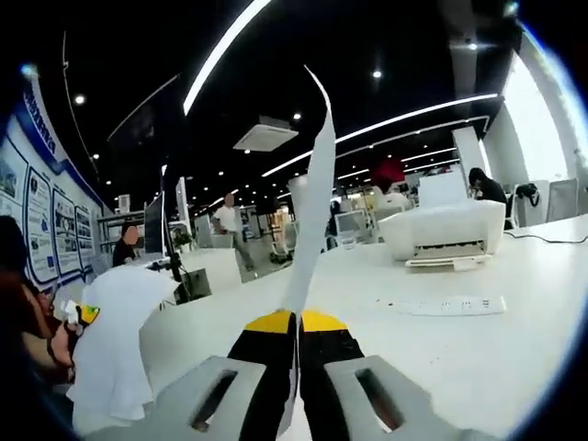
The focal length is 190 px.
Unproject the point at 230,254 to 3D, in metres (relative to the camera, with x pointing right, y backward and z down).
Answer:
(-0.688, -1.979, 0.326)

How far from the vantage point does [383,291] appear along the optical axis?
39.0 cm

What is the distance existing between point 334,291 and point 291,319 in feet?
1.31

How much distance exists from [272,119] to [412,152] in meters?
4.15

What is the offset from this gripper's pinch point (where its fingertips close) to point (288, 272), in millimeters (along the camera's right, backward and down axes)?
(-37, -612, 135)

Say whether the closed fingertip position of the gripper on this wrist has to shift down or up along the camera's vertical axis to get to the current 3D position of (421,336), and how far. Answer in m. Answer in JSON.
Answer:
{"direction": "down", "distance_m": 0.108}

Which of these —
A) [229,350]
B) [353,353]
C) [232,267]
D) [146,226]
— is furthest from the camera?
[232,267]

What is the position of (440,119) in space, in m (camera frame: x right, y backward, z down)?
(3.552, -3.197, -2.526)

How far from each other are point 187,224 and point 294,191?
285.1 centimetres

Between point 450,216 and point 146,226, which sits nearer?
point 450,216

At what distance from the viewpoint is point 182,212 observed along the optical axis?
3125mm

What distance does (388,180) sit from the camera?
2.55m

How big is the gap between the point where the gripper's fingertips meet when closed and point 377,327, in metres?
0.22

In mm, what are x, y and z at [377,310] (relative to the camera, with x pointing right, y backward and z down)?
(157, -317, 166)

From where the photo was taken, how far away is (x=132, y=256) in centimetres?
180.6

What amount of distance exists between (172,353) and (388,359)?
0.35 meters

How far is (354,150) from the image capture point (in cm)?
479.1

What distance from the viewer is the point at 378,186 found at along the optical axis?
2577 millimetres

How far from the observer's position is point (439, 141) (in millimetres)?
4064

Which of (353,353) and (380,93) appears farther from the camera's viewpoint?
(380,93)

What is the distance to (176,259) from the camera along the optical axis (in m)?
0.72

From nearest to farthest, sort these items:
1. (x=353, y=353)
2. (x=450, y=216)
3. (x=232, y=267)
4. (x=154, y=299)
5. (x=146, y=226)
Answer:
(x=353, y=353), (x=154, y=299), (x=450, y=216), (x=146, y=226), (x=232, y=267)

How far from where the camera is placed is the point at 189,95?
1.57 m

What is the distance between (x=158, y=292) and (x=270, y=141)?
3.51 meters

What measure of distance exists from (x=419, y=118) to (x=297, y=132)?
3.01m

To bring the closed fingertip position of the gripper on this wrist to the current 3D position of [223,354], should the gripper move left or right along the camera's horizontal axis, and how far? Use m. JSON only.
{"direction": "left", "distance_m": 0.128}

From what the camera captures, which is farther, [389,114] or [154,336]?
[389,114]
